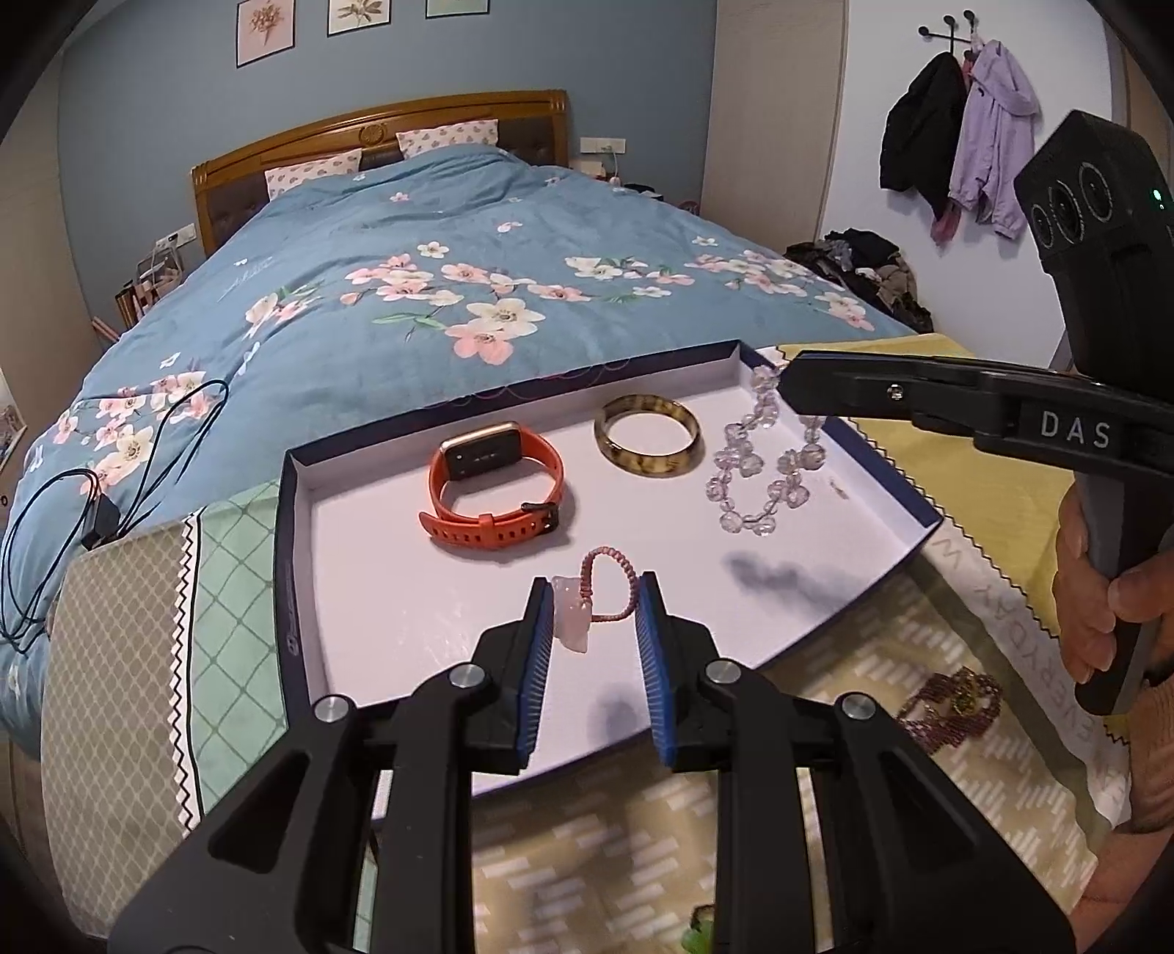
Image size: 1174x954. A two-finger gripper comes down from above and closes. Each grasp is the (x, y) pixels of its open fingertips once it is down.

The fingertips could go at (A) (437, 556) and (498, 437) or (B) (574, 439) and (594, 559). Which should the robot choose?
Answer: A

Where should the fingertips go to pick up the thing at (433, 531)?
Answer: [[413, 507], [583, 479]]

